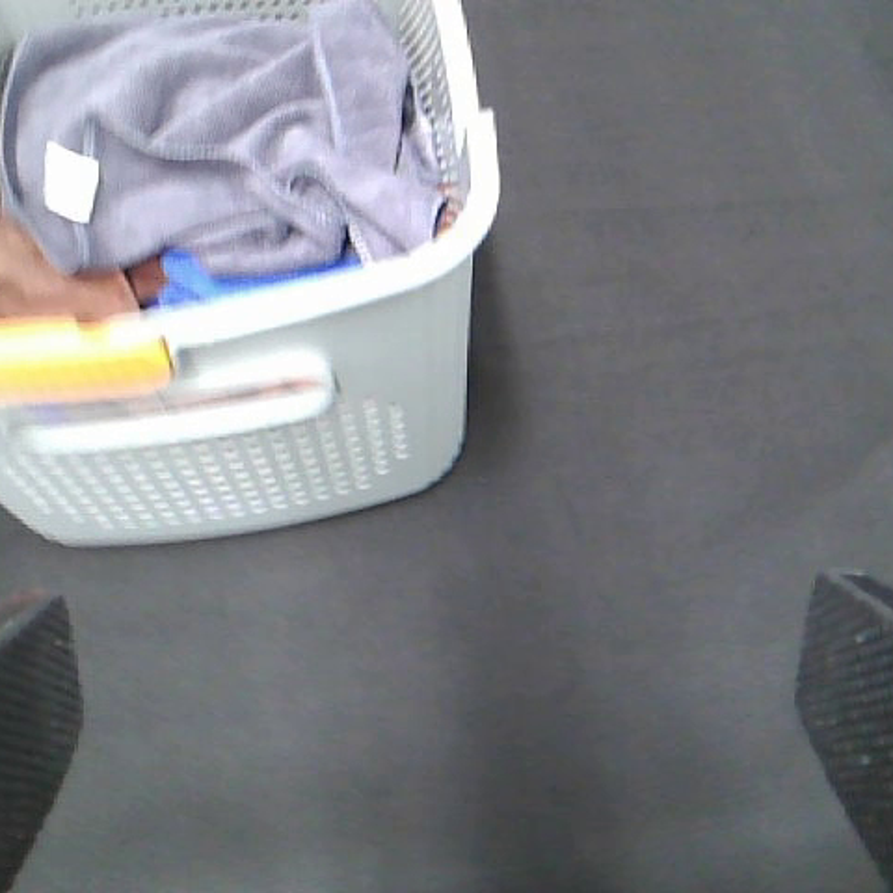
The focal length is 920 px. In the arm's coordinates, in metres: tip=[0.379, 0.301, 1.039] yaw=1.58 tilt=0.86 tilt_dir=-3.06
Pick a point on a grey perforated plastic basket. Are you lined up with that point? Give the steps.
Grey perforated plastic basket: pixel (309, 438)
Where the gripper would land if lowered vertically: (478, 825)
Gap right in the image ~ -0.065 m
Gap up in the image ~ 0.140 m
Image right, in the arm's axes = (cos(yaw), sin(yaw)) = (cos(1.58), sin(1.58)) = (-0.009, 1.000)
Image up, in the arm's axes = (-sin(yaw), cos(yaw)) = (-1.000, -0.009)
Move = gap right * image right + gap up * image up = -0.065 * (-0.009, 1.000) + 0.140 * (-1.000, -0.009) = (-0.139, -0.066) m
Goal = tip + move = (0.379, 0.301) + (-0.139, -0.066) = (0.240, 0.235) m
Length of the move = sqrt((-0.139)**2 + (-0.066)**2) = 0.154 m
Lined up (within 0.02 m)? 0.154 >= 0.02, so no
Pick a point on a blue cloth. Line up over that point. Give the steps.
Blue cloth: pixel (205, 279)
Where the gripper would land if lowered vertically: (478, 825)
Gap right in the image ~ -0.135 m
Gap up in the image ~ 0.256 m
Image right, in the arm's axes = (cos(yaw), sin(yaw)) = (cos(1.58), sin(1.58)) = (-0.009, 1.000)
Image up, in the arm's axes = (-sin(yaw), cos(yaw)) = (-1.000, -0.009)
Move = gap right * image right + gap up * image up = -0.135 * (-0.009, 1.000) + 0.256 * (-1.000, -0.009) = (-0.255, -0.137) m
Goal = tip + move = (0.379, 0.301) + (-0.255, -0.137) = (0.124, 0.164) m
Length of the move = sqrt((-0.255)**2 + (-0.137)**2) = 0.289 m
Already lined up (within 0.02 m)? 0.289 >= 0.02, so no
